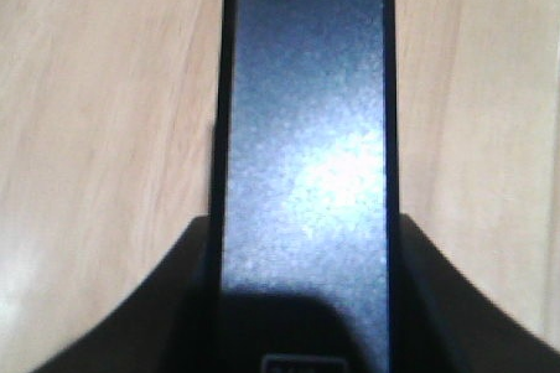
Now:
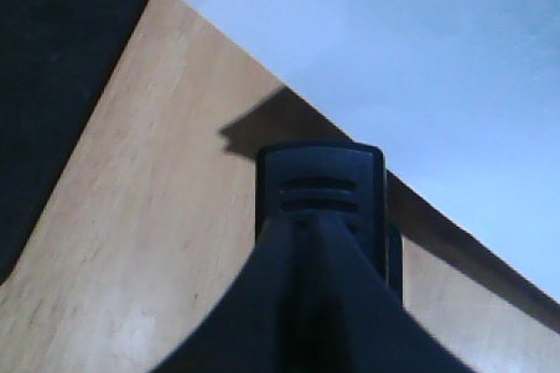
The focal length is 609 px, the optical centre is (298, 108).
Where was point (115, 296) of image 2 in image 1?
[13, 148]
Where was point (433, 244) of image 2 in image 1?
hidden
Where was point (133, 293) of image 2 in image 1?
[31, 146]
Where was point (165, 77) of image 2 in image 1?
out of view
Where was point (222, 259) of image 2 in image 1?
[119, 119]
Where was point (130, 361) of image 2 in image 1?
[27, 203]
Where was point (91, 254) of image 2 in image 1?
out of view
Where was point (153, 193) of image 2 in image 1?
[53, 61]
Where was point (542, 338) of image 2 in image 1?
hidden
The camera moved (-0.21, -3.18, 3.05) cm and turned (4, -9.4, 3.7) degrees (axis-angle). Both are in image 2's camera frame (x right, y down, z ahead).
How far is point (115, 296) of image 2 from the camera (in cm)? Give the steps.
Same point in image 1: (13, 148)
Lens distortion: small
Without the rotation = (13, 148) rotated by (-4, 9.4, -3.7) degrees = (130, 202)
Parallax in y = 202 - 296 = -94 px
Pixels from centre = 202 - 108 = 94 px
Depth = (focal length * move down - pixels from centre * move ahead) / parallax = (609 * (-3.18) - 94 * 3.05) / (-94) = (-1936.62 - 286.7) / (-94) = -2223.32 / (-94) = 23.7 cm
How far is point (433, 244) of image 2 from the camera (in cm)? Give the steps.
Same point in image 1: hidden, so can't triangulate
Depth by eye ≈ 22.2 cm
